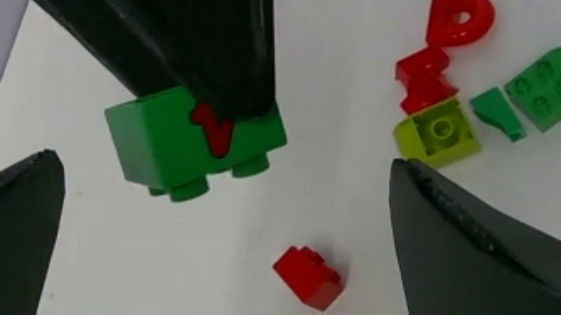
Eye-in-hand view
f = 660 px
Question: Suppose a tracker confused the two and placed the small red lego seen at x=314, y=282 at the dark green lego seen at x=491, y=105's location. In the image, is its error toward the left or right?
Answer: Right.

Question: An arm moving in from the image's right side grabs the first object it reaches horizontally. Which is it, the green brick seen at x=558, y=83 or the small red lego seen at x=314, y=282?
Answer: The green brick.

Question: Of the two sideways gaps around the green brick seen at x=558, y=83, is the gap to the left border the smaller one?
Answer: No.

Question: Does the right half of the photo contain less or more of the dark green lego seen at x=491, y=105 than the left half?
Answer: More.

